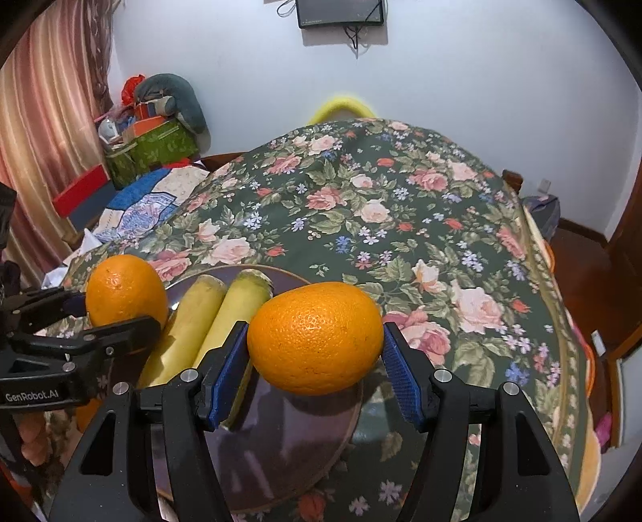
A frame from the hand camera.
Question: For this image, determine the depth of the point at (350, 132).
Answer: 400 millimetres

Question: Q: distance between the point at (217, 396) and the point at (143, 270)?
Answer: 110 millimetres

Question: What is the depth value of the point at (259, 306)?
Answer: 164 millimetres

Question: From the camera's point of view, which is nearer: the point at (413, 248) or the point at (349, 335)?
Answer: the point at (349, 335)

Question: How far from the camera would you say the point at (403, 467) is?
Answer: 101 millimetres

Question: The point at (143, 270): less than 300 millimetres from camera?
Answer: yes

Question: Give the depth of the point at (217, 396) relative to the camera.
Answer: 67 millimetres

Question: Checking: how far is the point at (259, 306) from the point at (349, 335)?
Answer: 86 millimetres

